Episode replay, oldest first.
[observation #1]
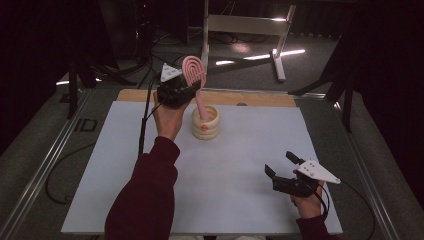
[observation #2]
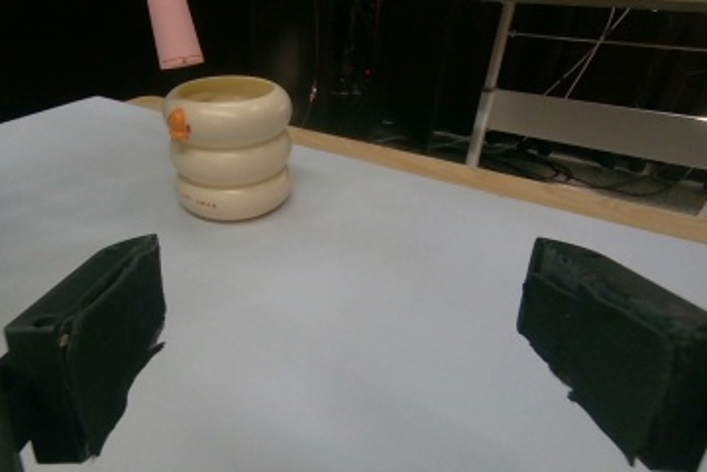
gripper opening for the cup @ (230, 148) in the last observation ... 93 mm
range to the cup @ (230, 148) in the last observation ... 321 mm
